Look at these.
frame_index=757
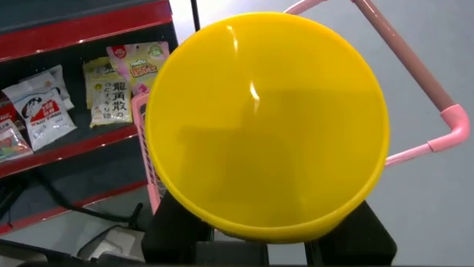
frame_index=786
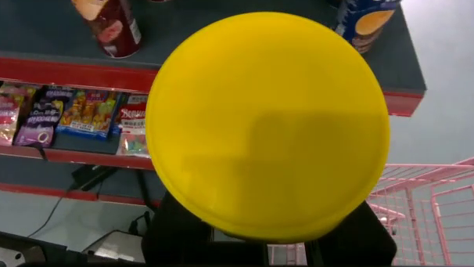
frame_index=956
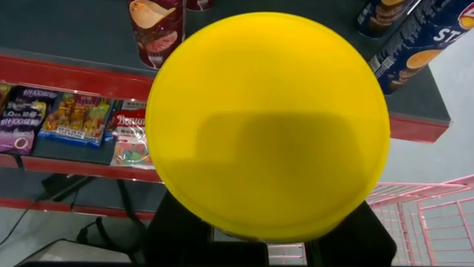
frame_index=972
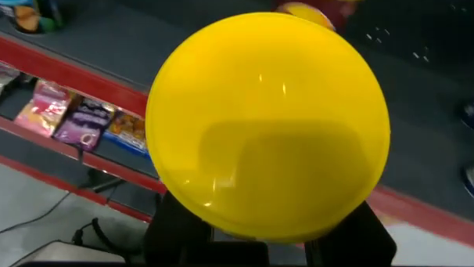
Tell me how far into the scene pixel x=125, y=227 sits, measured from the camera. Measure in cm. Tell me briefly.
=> In camera coordinates, pixel x=125, y=227 has a depth of 108.1 centimeters.
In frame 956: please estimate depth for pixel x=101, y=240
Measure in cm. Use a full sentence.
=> Relative to the camera, pixel x=101, y=240 sits at a depth of 105.5 centimeters.
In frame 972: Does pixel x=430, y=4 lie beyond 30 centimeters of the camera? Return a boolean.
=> True
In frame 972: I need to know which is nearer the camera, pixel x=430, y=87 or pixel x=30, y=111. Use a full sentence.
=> Checking pixel x=430, y=87 against pixel x=30, y=111, the one with less depth is pixel x=430, y=87.
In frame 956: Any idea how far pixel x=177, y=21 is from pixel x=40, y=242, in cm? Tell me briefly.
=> Pixel x=177, y=21 and pixel x=40, y=242 are 117.0 centimeters apart.
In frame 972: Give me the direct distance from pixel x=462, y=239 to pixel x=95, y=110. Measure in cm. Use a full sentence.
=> The vector from pixel x=462, y=239 to pixel x=95, y=110 has a length of 87.4 centimeters.
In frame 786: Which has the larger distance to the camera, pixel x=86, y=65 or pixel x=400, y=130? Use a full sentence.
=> Of the two, pixel x=86, y=65 and pixel x=400, y=130, the farther is pixel x=400, y=130.
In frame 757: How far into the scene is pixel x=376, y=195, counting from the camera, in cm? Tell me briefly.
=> Looking through the camera, pixel x=376, y=195 is about 129.6 centimeters away.
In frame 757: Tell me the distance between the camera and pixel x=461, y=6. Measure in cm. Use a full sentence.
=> From the look of it, pixel x=461, y=6 is 184.9 centimeters from the camera.
